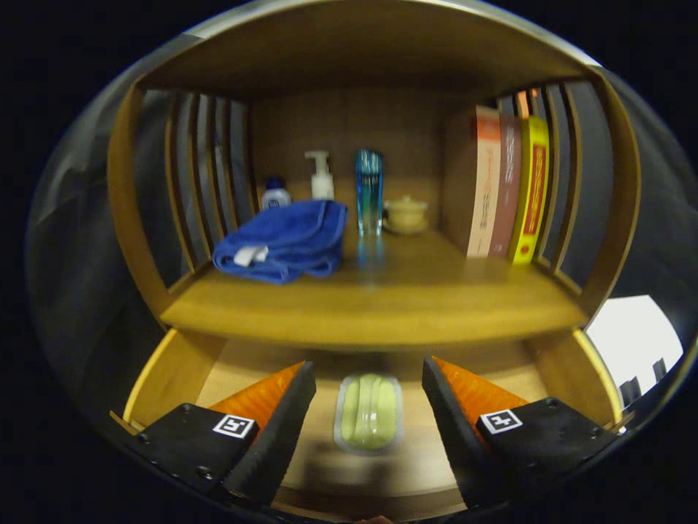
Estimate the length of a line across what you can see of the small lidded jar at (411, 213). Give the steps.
Actual size: about 7.6 cm
Endpoints: (388, 218), (427, 211)
Size in the image = sqrt((427 - 388)^2 + (218 - 211)^2) = 40 px
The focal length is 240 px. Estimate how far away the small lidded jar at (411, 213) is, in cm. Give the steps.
Distance from the camera = focal length * actual size / size in the image = 240 * 7.6 / 40 = 45.6 cm
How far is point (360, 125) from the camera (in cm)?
40.6
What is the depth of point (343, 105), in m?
0.378
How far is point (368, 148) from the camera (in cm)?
43.5
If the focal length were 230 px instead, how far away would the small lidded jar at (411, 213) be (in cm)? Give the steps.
Distance from the camera = focal length * actual size / size in the image = 230 * 7.6 / 40 = 43.7 cm
